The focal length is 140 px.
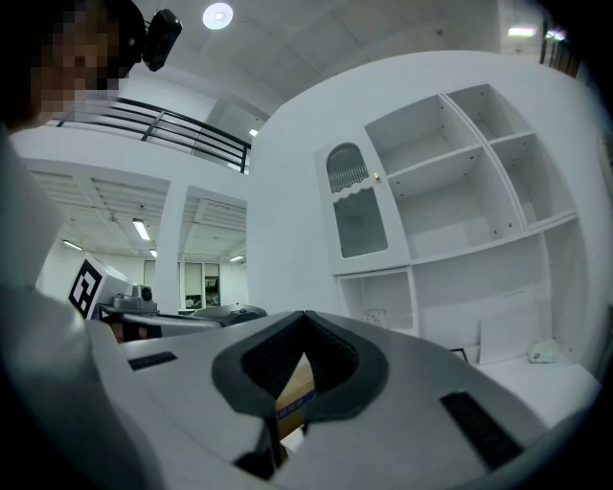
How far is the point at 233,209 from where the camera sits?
2.17m

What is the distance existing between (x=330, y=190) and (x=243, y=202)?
162.1cm

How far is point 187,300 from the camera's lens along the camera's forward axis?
4353 mm

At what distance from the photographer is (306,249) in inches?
39.90

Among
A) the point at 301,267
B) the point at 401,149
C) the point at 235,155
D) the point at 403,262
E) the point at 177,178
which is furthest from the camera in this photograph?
the point at 235,155

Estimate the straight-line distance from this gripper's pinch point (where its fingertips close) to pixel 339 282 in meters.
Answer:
0.49

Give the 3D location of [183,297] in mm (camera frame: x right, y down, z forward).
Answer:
(-4626, 2084, 4254)

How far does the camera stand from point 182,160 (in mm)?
1253

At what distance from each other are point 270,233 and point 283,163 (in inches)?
29.03

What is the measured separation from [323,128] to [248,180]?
1352 millimetres

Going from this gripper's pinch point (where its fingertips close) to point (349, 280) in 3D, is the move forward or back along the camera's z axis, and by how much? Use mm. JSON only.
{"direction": "forward", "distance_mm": 509}

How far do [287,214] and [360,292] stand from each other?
2.724ft

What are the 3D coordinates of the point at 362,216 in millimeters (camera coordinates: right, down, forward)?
(206, -93, 516)

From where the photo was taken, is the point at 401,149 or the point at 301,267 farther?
the point at 301,267

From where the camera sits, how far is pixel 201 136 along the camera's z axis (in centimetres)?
168.2

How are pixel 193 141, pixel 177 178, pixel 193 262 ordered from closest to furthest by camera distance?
pixel 177 178 → pixel 193 141 → pixel 193 262

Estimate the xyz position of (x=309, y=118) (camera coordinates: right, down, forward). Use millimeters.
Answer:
(27, -1220, 1176)

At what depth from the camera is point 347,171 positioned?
0.57m

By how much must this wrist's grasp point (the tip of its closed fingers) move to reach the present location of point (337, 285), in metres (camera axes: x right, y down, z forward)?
(0.131, 0.126, 0.461)

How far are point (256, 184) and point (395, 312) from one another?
1936mm

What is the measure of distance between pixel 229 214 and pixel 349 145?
2.33m

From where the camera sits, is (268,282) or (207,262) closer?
(268,282)

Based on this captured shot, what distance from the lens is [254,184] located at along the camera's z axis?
5.974 feet

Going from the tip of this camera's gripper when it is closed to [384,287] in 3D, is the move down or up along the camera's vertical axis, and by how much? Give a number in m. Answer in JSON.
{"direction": "down", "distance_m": 0.170}

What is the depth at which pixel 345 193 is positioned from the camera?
22.51 inches

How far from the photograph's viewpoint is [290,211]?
1184 millimetres

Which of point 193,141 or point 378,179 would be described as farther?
point 193,141
